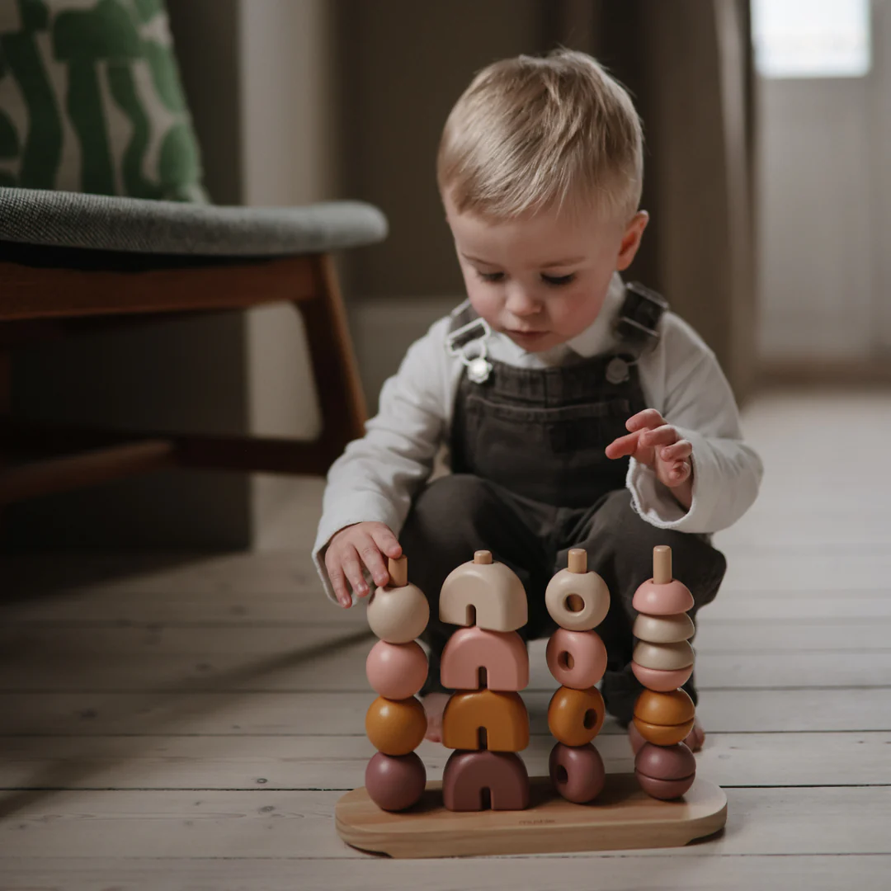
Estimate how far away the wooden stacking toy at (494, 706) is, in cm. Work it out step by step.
Edge pixels: (336, 804), (726, 802)
Physical size ≈ 23.6 cm
Size in the image = √((726 - 336)² + (804 - 802)²) = 390 px
Focal length ≈ 1040 px
Depth = focal length · physical size / size in the image = 1040 · 23.6 / 390 = 62.9 cm
